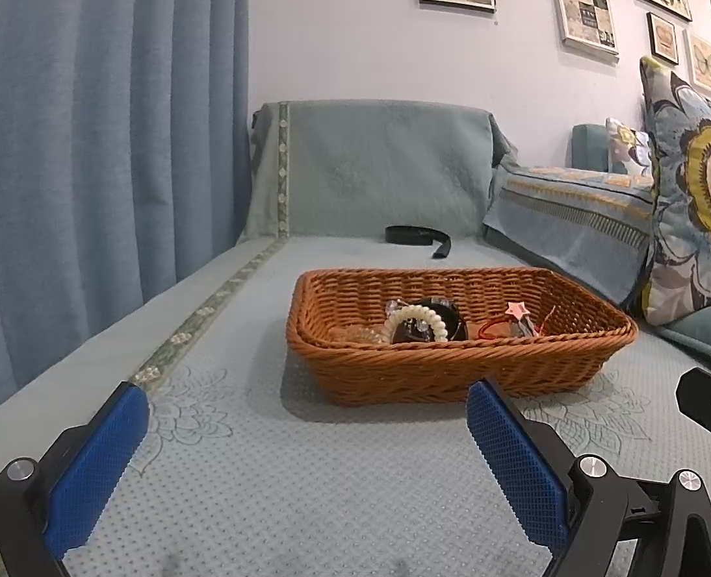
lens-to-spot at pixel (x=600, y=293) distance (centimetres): 57.9
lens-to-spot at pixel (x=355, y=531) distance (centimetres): 17.7
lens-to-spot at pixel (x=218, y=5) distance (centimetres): 93.1
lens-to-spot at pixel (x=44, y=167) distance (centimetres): 37.0
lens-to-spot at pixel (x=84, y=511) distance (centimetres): 6.2
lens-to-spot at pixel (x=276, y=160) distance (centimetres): 118.6
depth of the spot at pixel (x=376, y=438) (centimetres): 25.4
